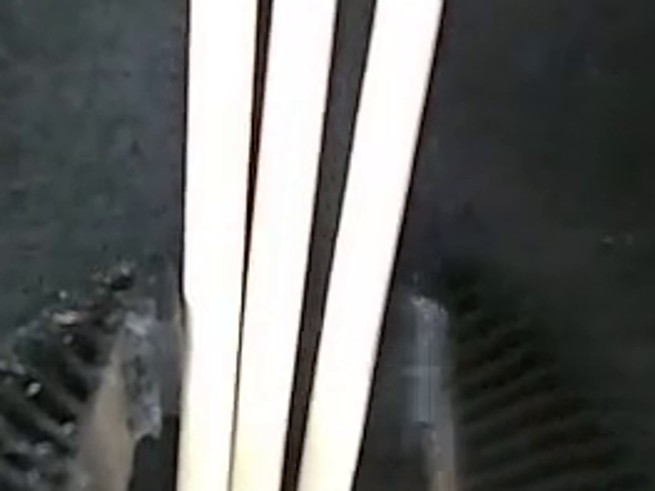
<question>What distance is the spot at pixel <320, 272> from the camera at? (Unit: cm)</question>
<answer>It's 12.7 cm away.</answer>
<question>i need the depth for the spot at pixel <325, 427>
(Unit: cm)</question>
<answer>Estimated at 13.5 cm.</answer>
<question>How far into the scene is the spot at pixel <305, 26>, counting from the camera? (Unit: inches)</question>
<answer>The camera is 4.4 in from the spot at pixel <305, 26>.</answer>
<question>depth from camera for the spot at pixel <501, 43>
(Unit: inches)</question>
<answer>The depth is 4.5 in.</answer>
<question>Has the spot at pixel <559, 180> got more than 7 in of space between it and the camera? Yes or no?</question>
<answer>No.</answer>
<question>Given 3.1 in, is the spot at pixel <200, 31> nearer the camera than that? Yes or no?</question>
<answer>No.</answer>
